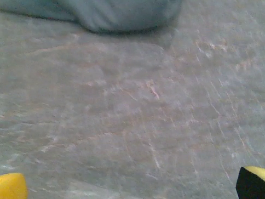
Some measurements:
Is the spot at 130,17 out past 10cm from the camera?
Yes
So how far is the spot at 209,79 from the spot at 200,48? Answer in centimeters.
Approximately 4.7cm
Compute the norm of the vector from the spot at 86,32 to the spot at 64,88. Answer in centimeters.
Approximately 9.1cm
What's the distance to the spot at 209,79 from the camera position? Answer in centimeters.
Approximately 21.8cm
